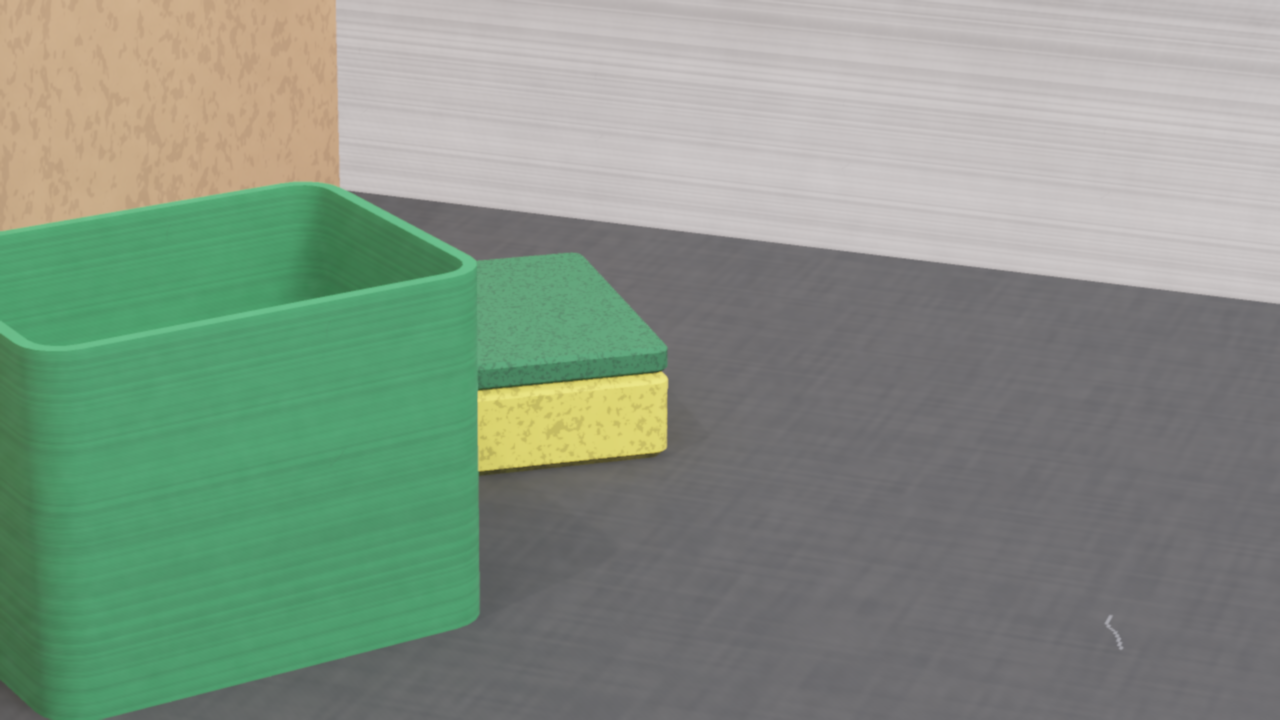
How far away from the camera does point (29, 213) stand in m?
0.699

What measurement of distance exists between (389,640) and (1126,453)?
183mm

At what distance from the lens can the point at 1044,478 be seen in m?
0.716

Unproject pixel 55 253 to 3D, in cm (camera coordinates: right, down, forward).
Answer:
(-11.2, -2.0, 64.6)

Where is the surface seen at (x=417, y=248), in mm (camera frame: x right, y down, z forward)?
(-42, -21, 641)

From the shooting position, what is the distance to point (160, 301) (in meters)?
0.661

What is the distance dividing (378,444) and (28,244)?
3.19 inches

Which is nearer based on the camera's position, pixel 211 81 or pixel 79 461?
pixel 79 461

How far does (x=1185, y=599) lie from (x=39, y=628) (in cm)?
22.1

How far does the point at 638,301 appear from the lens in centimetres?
82.1

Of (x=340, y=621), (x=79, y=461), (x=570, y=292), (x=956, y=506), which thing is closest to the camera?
(x=79, y=461)

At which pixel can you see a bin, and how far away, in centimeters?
[230, 444], 60.2 centimeters

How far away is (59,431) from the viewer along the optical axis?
22.97 inches

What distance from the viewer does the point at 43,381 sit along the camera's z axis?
1.905 ft

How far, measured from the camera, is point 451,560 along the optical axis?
636 millimetres

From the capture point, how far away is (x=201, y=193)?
2.565 feet

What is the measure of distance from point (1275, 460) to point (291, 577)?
229 millimetres

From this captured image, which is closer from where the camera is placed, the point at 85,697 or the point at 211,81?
the point at 85,697
